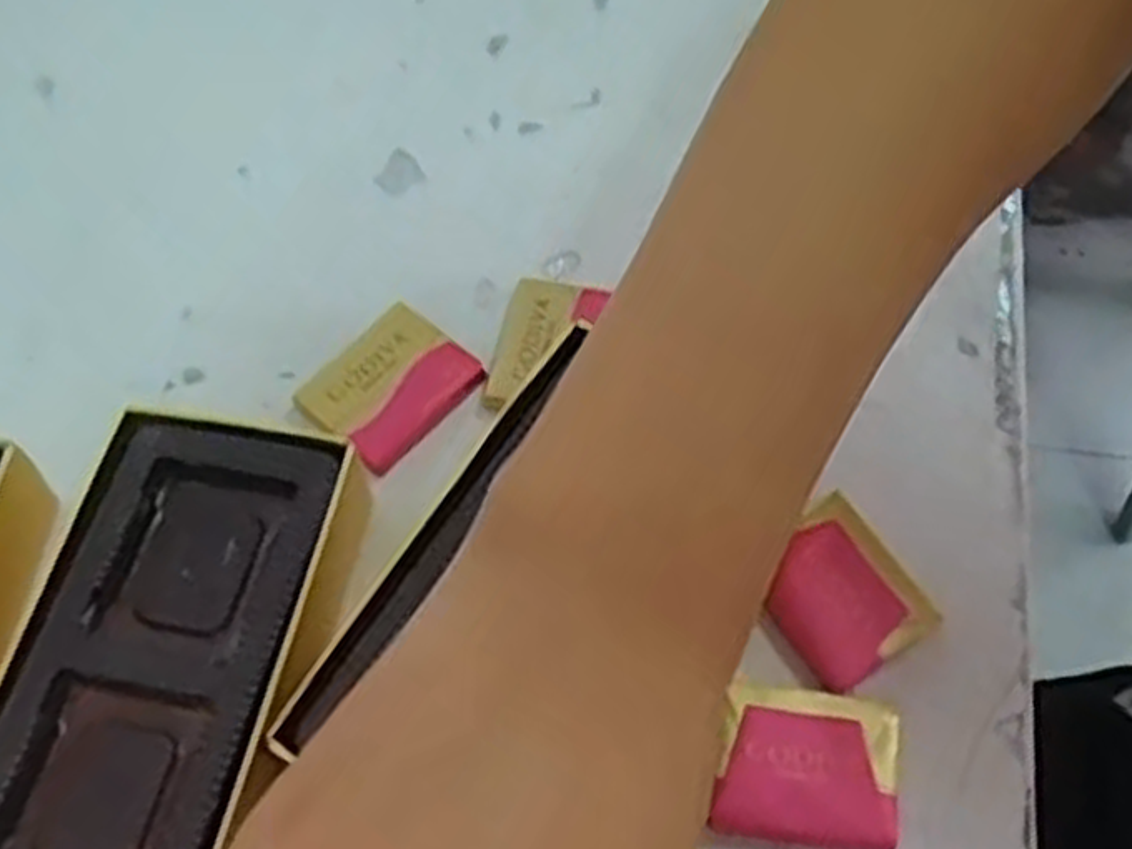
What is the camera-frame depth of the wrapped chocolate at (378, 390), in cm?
31.8
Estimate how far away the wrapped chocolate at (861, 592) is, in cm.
28.5
